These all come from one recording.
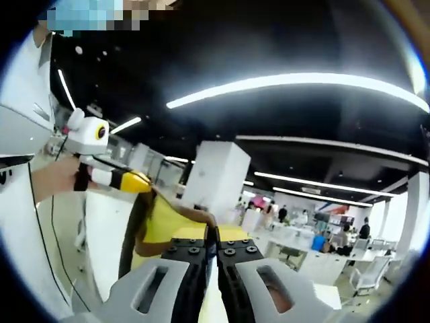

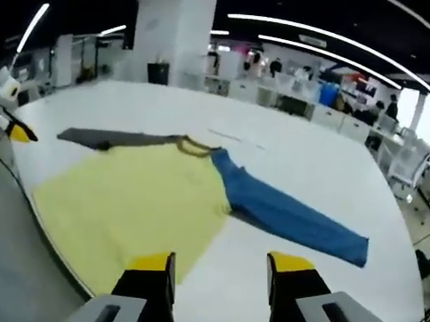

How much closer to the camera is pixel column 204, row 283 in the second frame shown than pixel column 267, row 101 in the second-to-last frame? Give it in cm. 206cm
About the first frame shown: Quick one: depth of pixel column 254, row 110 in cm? around 260cm
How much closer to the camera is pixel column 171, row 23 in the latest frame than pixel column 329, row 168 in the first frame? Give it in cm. 55cm
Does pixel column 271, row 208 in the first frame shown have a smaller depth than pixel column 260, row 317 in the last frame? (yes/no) no
